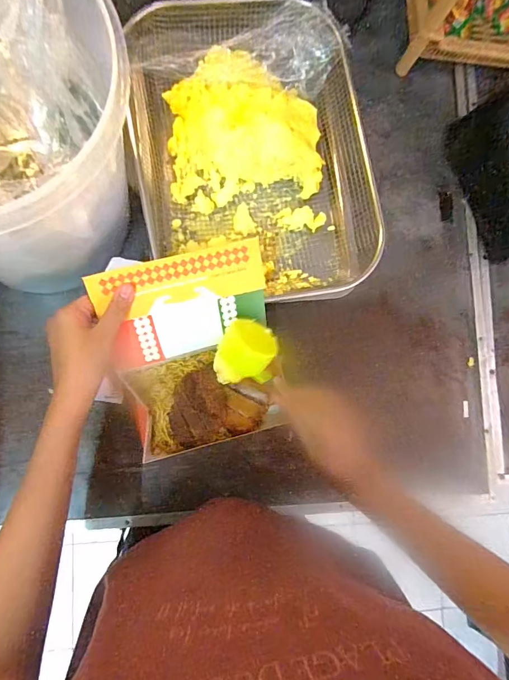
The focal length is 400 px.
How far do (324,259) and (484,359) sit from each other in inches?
10.32

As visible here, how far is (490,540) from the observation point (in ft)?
4.496

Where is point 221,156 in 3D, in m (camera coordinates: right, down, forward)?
(-0.045, -0.235, 0.548)

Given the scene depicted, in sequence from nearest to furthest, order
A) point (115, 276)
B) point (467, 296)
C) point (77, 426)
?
point (77, 426)
point (115, 276)
point (467, 296)

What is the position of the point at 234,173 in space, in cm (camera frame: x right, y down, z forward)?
(-2.9, -21.4, 55.2)

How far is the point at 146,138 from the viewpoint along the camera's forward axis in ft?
1.737

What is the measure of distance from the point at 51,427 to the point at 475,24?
2.612ft

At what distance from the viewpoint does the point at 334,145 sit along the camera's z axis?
56.2 centimetres

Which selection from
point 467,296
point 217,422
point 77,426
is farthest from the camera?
point 467,296

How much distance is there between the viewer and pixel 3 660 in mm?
245

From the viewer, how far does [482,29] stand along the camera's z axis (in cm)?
66.2

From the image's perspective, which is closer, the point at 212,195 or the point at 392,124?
the point at 212,195

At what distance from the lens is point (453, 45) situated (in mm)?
587

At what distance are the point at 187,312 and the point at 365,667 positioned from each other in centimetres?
33.2

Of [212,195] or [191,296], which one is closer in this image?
[191,296]

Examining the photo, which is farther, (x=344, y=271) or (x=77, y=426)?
(x=344, y=271)

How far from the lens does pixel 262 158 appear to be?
21.46 inches

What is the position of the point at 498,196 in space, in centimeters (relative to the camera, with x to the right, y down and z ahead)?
(32.5, -18.7, 58.2)

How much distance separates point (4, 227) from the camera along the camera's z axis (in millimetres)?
290

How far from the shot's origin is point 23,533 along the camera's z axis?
0.941 ft

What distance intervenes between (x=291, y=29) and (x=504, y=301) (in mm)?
446

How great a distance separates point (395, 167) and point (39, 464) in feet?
1.891

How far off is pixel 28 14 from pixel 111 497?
45.6 centimetres
